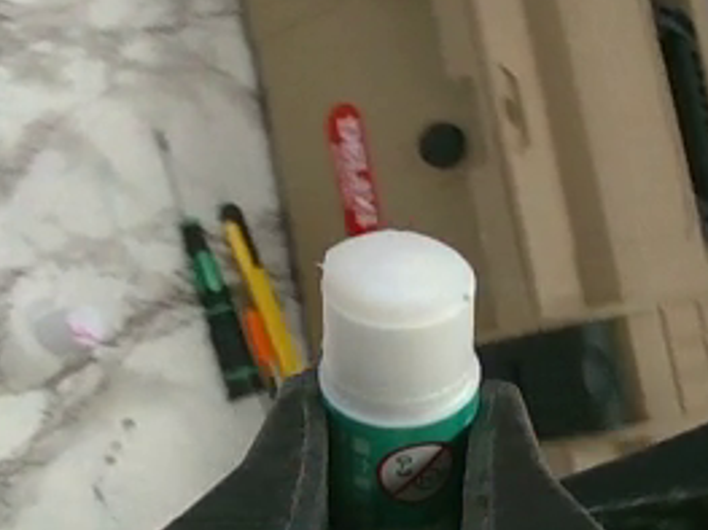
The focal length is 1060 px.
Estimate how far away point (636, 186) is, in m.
0.51
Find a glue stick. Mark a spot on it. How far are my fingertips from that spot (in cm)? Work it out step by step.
Where the fingertips would meet: pixel (413, 405), depth: about 14.9 cm
Glue stick: pixel (402, 372), depth: about 11.8 cm
Ahead = object depth - fingertip depth = 11.8 - 14.9 = -3.1 cm
Right of the fingertips: about 0.0 cm
Down from the fingertips: about -0.8 cm
Straight-line distance = sqrt(ahead^2 + right^2 + down^2) = sqrt((-3.1)^2 + 0.0^2 + (-0.8)^2) = 3.2 cm
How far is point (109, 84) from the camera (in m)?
0.54
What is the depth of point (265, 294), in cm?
58.1
